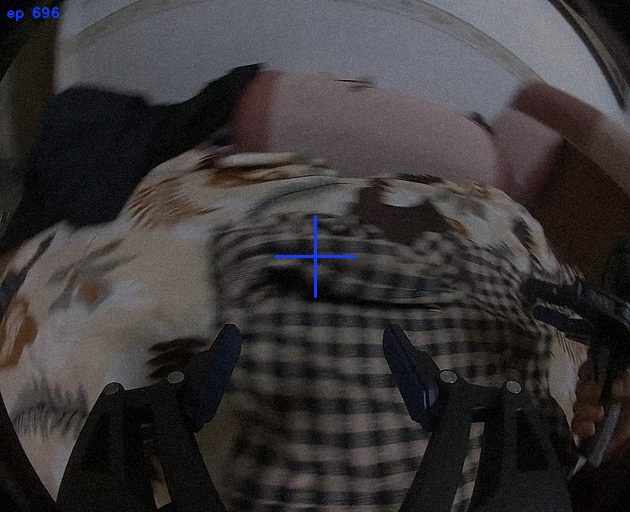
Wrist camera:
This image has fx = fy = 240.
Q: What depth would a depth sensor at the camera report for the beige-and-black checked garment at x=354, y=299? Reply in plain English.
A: I'd estimate 9.8 inches.
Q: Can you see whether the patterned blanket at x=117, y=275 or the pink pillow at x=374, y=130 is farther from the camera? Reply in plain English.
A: That's the pink pillow.
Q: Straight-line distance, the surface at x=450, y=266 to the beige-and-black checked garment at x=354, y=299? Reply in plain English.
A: About 6.2 inches, straight-line.
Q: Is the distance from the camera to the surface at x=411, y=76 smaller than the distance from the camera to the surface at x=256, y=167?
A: nope
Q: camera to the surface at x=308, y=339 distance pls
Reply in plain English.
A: About 8.6 inches from the camera.
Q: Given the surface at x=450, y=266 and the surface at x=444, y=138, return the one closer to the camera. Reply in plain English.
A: The surface at x=450, y=266 is in front.
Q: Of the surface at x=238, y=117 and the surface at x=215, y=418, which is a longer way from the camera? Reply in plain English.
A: The surface at x=238, y=117 lies farther out.
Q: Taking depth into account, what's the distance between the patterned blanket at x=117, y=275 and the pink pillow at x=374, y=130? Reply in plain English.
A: approx 21.7 inches
